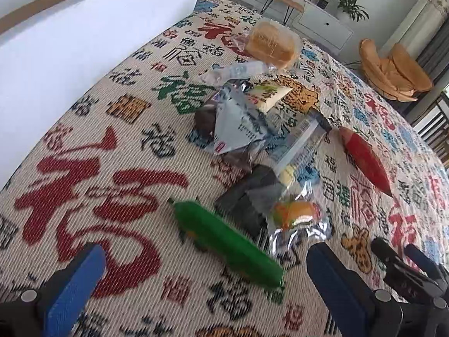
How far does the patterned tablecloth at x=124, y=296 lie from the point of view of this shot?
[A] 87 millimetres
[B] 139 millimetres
[B] 139 millimetres
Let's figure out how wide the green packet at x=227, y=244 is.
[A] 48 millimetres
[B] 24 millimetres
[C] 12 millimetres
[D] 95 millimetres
[B] 24 millimetres
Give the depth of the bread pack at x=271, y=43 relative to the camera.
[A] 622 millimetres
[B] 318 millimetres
[B] 318 millimetres
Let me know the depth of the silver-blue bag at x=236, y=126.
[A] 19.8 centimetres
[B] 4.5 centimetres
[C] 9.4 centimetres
[A] 19.8 centimetres
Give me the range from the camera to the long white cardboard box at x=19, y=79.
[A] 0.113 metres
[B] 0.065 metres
[A] 0.113 metres
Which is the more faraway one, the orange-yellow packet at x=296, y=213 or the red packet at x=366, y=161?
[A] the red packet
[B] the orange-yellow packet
[A] the red packet
